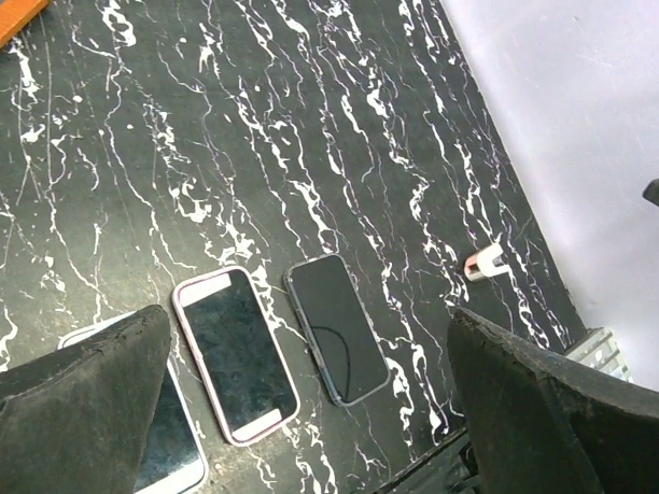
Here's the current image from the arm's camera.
(1) Distance of the phone near (233, 343) from the gripper fingertips? (in cm)
Solution: I estimate 28.0 centimeters.
(2) Figure out the distance from the fingertips to the neighbour handset near (172, 467). (in cm)
Solution: The neighbour handset near (172, 467) is 27.9 centimeters away.
